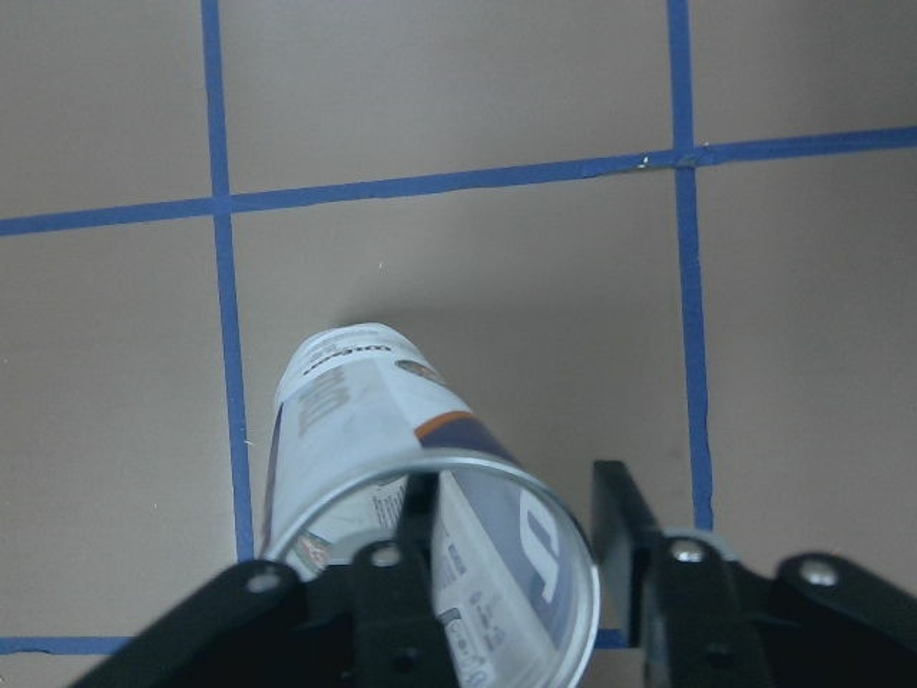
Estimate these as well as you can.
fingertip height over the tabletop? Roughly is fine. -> 0.18 metres.
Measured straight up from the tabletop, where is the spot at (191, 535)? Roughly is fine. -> 0.00 metres.
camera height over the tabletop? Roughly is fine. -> 0.34 metres.
